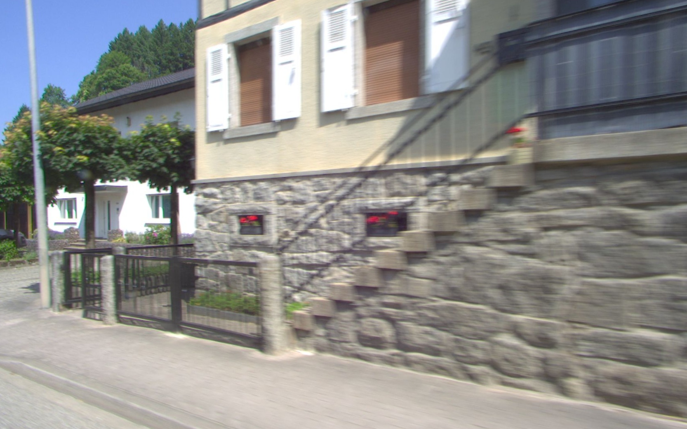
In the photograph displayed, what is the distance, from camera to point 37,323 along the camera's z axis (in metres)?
6.40

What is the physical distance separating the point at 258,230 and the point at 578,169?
4.57 meters

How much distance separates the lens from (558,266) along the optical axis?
3.24 meters

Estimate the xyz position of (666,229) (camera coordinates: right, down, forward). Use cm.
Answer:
(228, 10, 292)

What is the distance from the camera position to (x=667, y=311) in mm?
2917

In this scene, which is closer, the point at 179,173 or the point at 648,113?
the point at 648,113

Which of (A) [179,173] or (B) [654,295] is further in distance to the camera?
(A) [179,173]

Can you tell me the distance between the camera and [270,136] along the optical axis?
6.39 meters

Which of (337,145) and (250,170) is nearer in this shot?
(337,145)

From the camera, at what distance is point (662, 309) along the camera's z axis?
293 centimetres

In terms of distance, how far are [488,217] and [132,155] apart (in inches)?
358

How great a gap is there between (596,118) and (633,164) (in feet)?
1.38

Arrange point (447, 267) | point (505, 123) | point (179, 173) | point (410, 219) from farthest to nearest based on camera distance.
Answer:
point (179, 173), point (410, 219), point (505, 123), point (447, 267)

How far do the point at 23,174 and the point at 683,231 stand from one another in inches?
412

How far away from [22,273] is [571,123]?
14.9 m

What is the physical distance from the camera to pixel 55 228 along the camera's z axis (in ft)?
71.9

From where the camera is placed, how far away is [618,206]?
10.0ft

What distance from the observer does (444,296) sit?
3.69 meters

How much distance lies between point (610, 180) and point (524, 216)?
643 millimetres

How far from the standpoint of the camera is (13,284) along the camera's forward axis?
10.2 meters

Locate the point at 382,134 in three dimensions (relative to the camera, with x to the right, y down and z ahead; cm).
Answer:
(51, -101, 538)

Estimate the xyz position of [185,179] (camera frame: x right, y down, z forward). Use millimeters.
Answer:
(-3900, -818, 9973)

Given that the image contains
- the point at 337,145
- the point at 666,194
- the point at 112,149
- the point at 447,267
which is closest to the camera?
the point at 666,194
